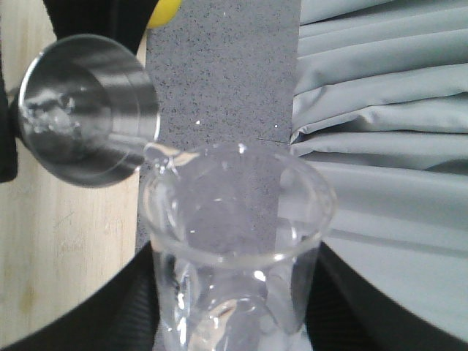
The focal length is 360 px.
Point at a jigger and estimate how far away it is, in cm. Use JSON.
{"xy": [84, 110], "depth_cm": 12.6}
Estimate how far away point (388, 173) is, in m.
0.516
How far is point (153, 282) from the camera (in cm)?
9.6
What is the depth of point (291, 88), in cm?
61.5
